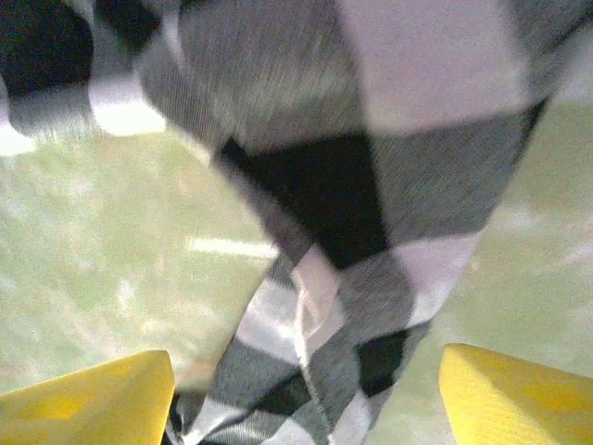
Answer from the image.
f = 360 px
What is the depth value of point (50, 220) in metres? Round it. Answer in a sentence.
Measured from the camera, point (50, 220) is 0.18 m away.

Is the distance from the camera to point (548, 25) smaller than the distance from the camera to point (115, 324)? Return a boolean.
true

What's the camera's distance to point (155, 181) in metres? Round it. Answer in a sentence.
From the viewpoint of this photo, point (155, 181) is 0.16 m away.

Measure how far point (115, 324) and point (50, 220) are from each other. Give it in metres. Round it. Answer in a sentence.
A string stretched from point (115, 324) to point (50, 220) would measure 0.06 m.

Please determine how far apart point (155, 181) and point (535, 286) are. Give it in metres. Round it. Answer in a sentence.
distance from point (155, 181) to point (535, 286) is roughly 0.16 m

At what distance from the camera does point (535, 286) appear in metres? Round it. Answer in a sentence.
Point (535, 286) has a depth from the camera of 0.14 m.

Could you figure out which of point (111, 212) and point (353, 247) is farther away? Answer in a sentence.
Depth comparison of point (111, 212) and point (353, 247): the farther is point (111, 212).

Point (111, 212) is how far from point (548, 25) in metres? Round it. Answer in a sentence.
From point (548, 25) to point (111, 212) it is 0.18 m.

